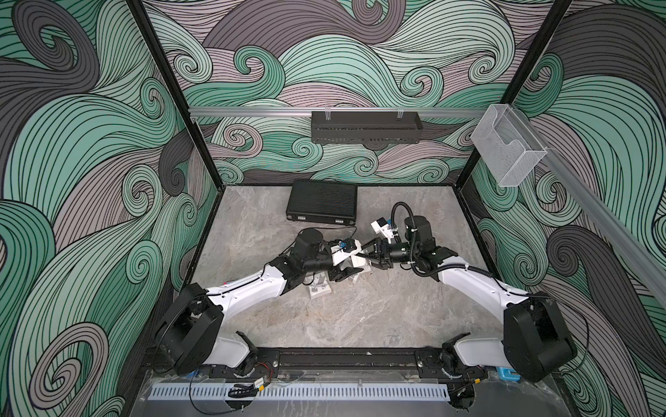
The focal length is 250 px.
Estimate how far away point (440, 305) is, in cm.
86.7
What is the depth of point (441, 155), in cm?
117.2
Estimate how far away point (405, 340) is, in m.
0.798
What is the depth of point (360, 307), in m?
0.862
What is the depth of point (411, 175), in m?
1.246
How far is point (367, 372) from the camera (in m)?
0.735
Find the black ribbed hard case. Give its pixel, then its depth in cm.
(325, 201), 116.7 cm
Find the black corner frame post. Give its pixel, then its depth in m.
(217, 182), 1.237 m
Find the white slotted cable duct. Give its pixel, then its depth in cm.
(296, 392), 70.8 cm
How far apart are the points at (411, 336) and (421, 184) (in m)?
0.743
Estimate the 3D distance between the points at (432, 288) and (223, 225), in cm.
87.2
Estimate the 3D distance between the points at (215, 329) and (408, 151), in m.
1.015
